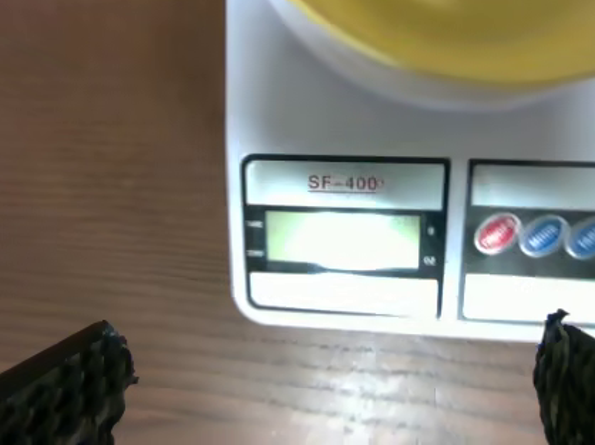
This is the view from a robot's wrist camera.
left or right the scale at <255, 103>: Left
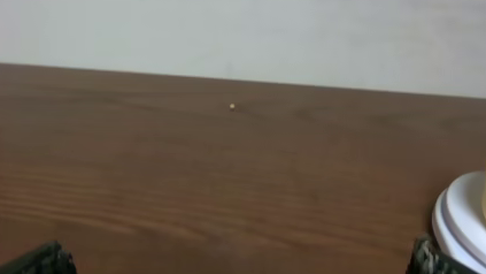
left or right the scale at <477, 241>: Right
